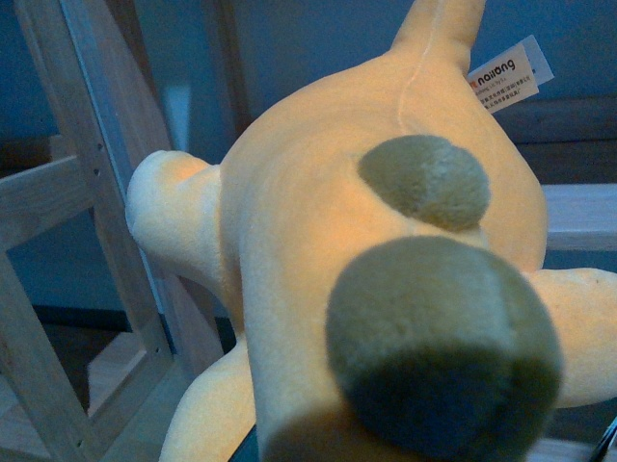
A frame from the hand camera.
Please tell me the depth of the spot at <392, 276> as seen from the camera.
6.0 cm.

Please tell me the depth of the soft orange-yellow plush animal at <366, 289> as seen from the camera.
6.1 cm.

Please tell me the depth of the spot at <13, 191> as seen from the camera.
52.0 cm.

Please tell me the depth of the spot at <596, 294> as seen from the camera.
10.9 cm.

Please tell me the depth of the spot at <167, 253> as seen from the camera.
13.6 cm.

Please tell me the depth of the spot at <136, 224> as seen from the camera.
14.4 cm.

